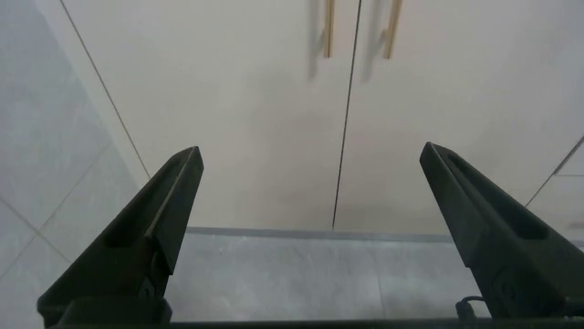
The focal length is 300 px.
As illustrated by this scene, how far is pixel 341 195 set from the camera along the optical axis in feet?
1.92

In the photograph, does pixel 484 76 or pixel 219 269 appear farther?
pixel 219 269

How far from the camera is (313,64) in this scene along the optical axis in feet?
1.35

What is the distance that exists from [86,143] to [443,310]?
0.79m

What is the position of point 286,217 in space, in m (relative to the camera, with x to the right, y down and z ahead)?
(-0.010, 0.107, 0.643)

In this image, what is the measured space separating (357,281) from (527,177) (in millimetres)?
410

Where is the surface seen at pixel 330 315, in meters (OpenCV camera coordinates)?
(0.089, 0.336, 0.677)

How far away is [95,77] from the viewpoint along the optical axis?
0.45 m

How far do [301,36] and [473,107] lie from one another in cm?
27.7

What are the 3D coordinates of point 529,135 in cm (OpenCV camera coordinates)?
(38.2, -5.1, 47.7)

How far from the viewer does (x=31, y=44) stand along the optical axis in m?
0.39

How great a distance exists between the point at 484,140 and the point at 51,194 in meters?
0.67

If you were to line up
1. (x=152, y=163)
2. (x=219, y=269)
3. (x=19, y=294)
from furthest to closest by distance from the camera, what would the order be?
(x=219, y=269) → (x=152, y=163) → (x=19, y=294)

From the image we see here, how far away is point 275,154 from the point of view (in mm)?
524

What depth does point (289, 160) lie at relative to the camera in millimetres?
531

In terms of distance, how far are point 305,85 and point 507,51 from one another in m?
0.27

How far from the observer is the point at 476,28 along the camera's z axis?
0.37m

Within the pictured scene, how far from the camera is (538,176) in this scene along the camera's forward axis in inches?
21.12

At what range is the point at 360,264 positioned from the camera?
73.6 cm

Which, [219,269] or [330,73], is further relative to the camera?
[219,269]

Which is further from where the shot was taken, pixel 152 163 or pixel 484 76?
pixel 152 163

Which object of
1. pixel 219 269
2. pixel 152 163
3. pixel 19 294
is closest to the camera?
pixel 19 294

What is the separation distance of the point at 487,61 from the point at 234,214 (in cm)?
51.6
